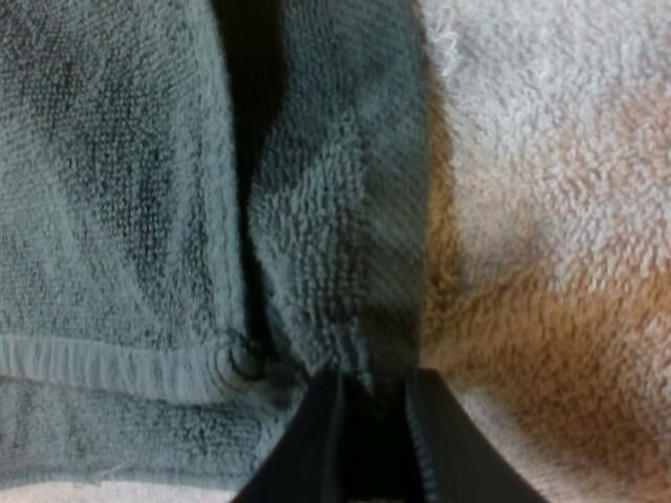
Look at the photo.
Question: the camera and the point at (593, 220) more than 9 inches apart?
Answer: no

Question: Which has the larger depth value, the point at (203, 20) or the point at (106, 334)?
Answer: the point at (106, 334)

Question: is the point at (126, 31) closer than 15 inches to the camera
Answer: yes

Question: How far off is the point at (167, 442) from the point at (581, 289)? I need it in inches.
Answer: roughly 4.6 inches

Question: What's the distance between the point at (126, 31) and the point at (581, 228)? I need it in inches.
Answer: roughly 4.9 inches

